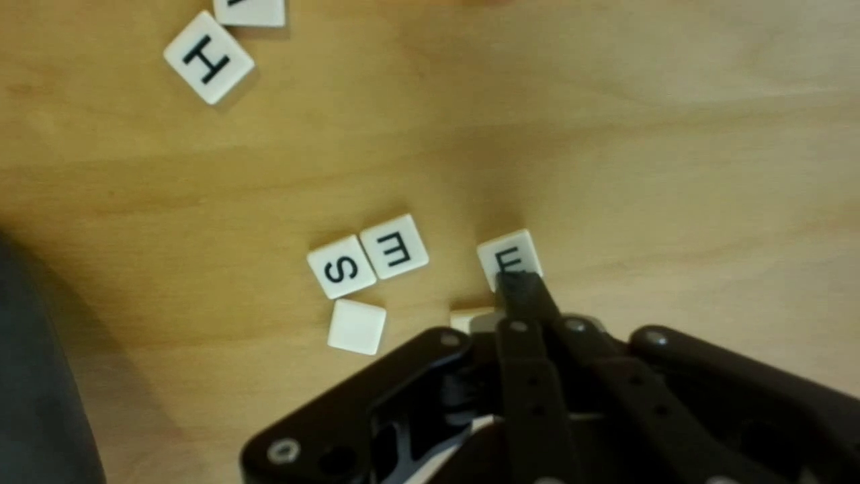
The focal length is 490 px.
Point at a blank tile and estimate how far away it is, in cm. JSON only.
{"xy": [357, 327], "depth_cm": 17.9}
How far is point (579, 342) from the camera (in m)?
0.121
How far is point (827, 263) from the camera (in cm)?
17.3
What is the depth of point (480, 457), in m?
0.086
